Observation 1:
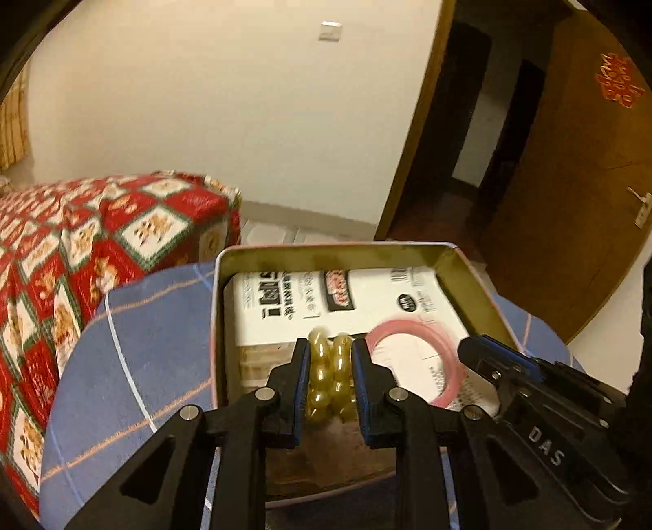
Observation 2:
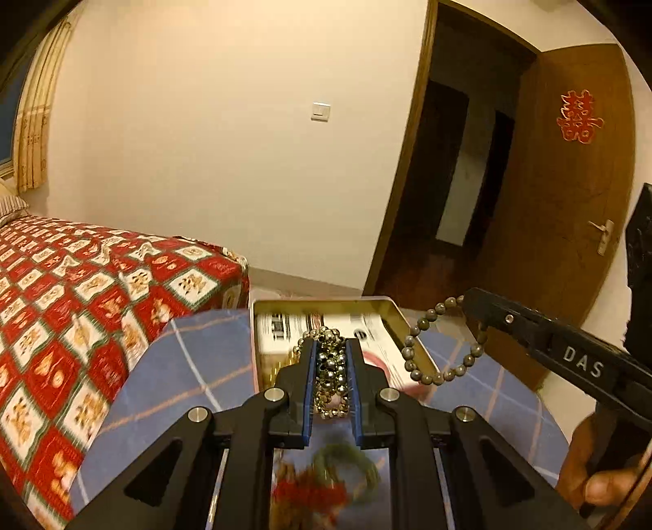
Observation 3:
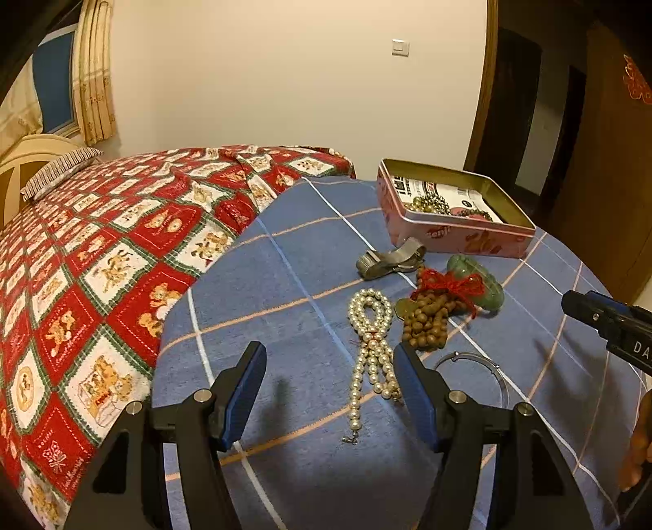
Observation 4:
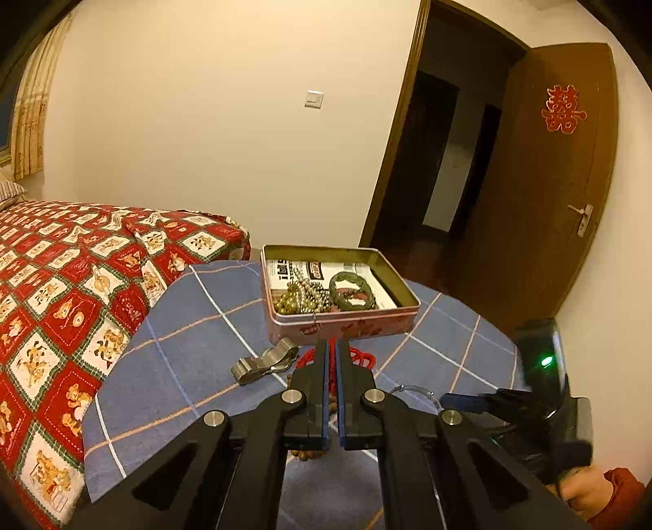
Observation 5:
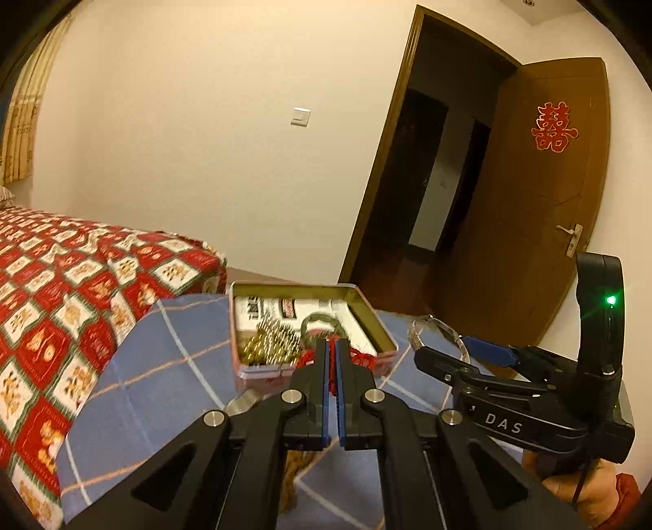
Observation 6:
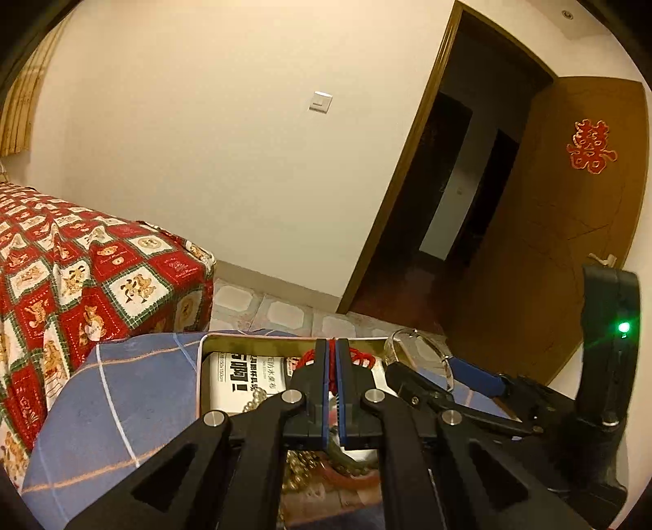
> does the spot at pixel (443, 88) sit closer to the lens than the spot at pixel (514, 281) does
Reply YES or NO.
NO
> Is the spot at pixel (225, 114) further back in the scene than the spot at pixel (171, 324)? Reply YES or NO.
YES
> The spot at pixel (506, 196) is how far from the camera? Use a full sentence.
From the viewpoint of this photo, the spot at pixel (506, 196) is 126.1 cm away.
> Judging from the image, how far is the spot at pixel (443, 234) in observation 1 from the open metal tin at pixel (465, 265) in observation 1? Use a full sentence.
The segment joining the spot at pixel (443, 234) in observation 1 and the open metal tin at pixel (465, 265) in observation 1 has a length of 164.0 cm.
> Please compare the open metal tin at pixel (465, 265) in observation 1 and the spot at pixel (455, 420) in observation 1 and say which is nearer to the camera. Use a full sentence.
From the camera's viewpoint, the closer of the open metal tin at pixel (465, 265) in observation 1 and the spot at pixel (455, 420) in observation 1 is the spot at pixel (455, 420) in observation 1.
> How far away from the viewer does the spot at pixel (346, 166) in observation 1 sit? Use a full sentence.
The spot at pixel (346, 166) in observation 1 lies at roughly 111.9 cm from the camera.
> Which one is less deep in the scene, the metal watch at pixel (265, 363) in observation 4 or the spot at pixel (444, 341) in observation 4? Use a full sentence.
The metal watch at pixel (265, 363) in observation 4 and the spot at pixel (444, 341) in observation 4 differ in depth, and the closer of them is the metal watch at pixel (265, 363) in observation 4.
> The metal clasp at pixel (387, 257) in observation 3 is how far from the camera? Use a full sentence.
The z-distance from the camera to the metal clasp at pixel (387, 257) in observation 3 is 22.7 cm.
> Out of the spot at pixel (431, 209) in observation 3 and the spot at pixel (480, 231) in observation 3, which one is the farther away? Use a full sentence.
Checking the spot at pixel (431, 209) in observation 3 against the spot at pixel (480, 231) in observation 3, the farther from the camera turns out to be the spot at pixel (431, 209) in observation 3.
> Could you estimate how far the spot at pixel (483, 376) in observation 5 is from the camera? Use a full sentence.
The spot at pixel (483, 376) in observation 5 lies at roughly 12.0 cm from the camera.
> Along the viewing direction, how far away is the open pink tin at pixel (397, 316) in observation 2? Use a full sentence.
The distance from the camera to the open pink tin at pixel (397, 316) in observation 2 is 34.3 cm.
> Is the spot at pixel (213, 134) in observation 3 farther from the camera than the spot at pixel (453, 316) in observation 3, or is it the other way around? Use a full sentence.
Of the spot at pixel (213, 134) in observation 3 and the spot at pixel (453, 316) in observation 3, the more distant from the viewpoint is the spot at pixel (213, 134) in observation 3.
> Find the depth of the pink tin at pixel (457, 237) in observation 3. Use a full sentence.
The pink tin at pixel (457, 237) in observation 3 sits 24.5 cm from the camera.
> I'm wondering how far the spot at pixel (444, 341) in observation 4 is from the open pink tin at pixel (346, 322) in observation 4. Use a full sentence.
The actual distance between the open pink tin at pixel (346, 322) in observation 4 and the spot at pixel (444, 341) in observation 4 is close to 16.4 cm.
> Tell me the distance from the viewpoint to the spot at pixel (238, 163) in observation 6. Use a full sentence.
The spot at pixel (238, 163) in observation 6 sits 106.5 cm from the camera.
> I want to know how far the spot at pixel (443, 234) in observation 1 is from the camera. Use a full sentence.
Along the camera's viewing axis, the spot at pixel (443, 234) in observation 1 is 164.4 cm out.
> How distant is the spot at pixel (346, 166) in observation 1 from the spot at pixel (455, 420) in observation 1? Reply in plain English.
Straight-line distance, the spot at pixel (455, 420) in observation 1 to the spot at pixel (346, 166) in observation 1: 121.3 cm.
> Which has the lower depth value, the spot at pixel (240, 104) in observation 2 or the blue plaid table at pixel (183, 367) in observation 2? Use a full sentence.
When the spot at pixel (240, 104) in observation 2 and the blue plaid table at pixel (183, 367) in observation 2 are compared by distance to the camera, the closer is the blue plaid table at pixel (183, 367) in observation 2.
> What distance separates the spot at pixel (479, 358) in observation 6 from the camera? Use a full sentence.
By my estimate, the spot at pixel (479, 358) in observation 6 is 119.8 cm from the camera.
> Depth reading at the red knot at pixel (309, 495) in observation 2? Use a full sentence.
The range from the camera to the red knot at pixel (309, 495) in observation 2 is 13.7 cm.
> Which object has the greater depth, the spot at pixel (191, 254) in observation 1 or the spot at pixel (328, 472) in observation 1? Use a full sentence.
Of the spot at pixel (191, 254) in observation 1 and the spot at pixel (328, 472) in observation 1, the one with the larger depth is the spot at pixel (191, 254) in observation 1.
